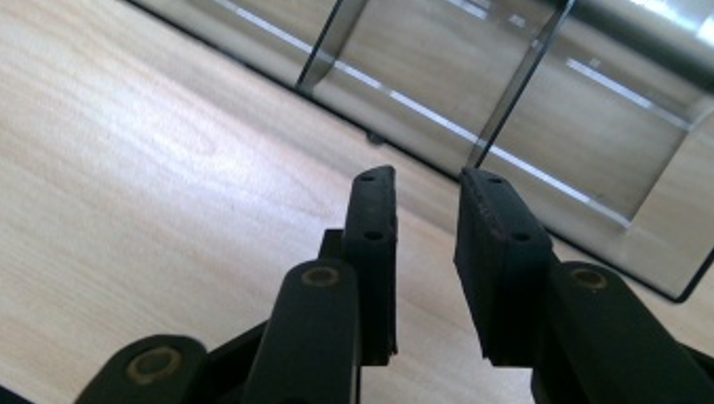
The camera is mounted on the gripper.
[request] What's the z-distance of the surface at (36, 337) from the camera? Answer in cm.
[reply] 19.9 centimeters.
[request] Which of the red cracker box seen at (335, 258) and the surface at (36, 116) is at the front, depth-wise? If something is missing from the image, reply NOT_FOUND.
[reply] NOT_FOUND
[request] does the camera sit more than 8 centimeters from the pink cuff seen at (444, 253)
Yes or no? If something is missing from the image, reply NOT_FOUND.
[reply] NOT_FOUND
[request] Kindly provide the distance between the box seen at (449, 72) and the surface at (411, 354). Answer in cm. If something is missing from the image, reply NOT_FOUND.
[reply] 10.5 centimeters.
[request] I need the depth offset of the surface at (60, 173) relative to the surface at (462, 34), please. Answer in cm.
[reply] 3.3 centimeters.
